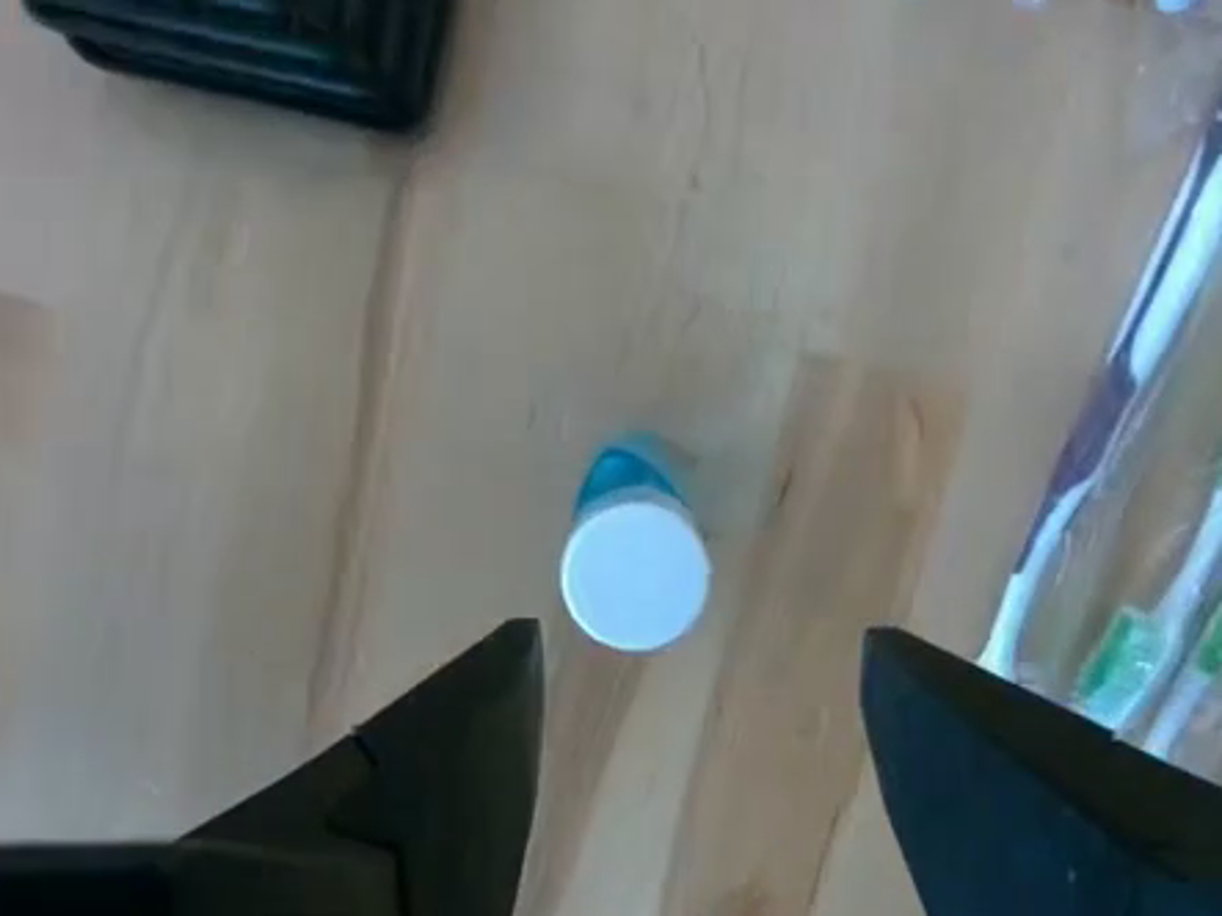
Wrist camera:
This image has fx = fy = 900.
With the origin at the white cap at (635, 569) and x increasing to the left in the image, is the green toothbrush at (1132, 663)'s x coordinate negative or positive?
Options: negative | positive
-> negative
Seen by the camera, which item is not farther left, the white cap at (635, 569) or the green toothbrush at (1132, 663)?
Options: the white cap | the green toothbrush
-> the green toothbrush
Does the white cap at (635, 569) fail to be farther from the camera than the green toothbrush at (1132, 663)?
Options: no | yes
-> yes
